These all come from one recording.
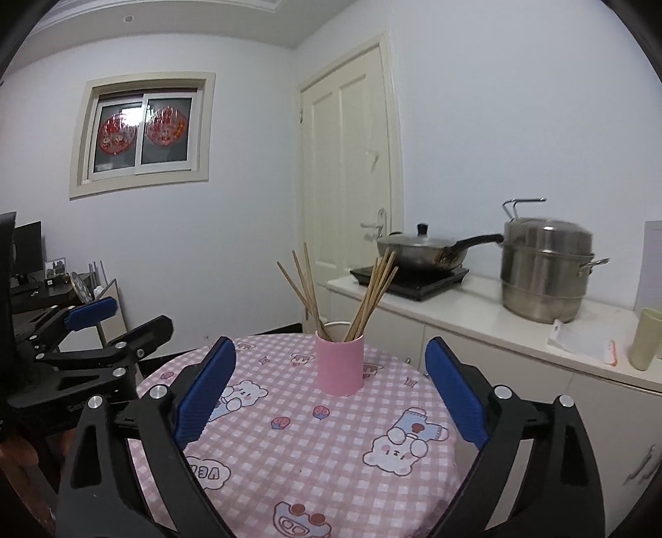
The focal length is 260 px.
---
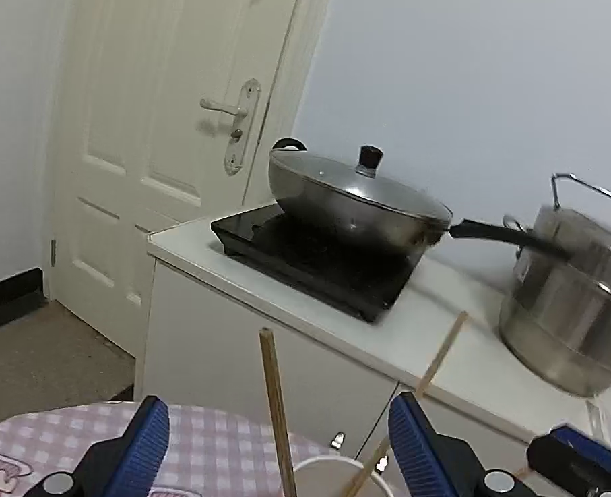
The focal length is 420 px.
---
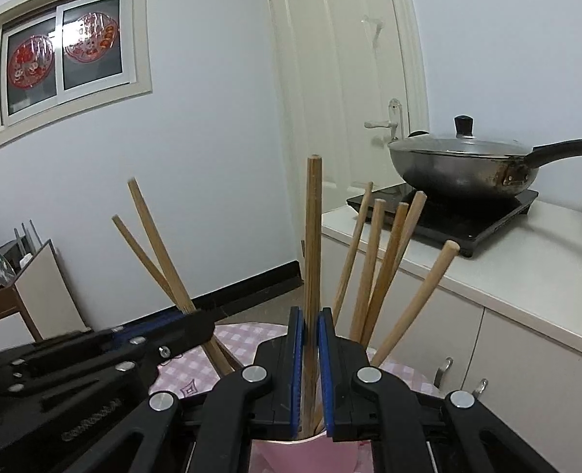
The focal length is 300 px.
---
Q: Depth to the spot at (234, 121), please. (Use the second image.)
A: 102.0 cm
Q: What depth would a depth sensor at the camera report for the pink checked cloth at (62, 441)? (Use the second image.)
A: 29.9 cm
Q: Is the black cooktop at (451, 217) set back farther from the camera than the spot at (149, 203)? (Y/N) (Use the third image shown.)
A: N
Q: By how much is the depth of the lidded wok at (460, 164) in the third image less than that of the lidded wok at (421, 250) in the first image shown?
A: 29.3 cm
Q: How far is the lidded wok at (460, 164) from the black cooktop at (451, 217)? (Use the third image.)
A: 8.8 cm
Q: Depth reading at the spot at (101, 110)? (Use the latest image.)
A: 118.3 cm
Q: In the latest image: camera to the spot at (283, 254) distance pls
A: 187.8 cm
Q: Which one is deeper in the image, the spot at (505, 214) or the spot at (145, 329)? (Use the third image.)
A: the spot at (505, 214)
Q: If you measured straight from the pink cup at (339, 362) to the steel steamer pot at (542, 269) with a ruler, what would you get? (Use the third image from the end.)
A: 49.7 cm
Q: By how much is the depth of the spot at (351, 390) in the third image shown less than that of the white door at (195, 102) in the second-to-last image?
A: 98.7 cm
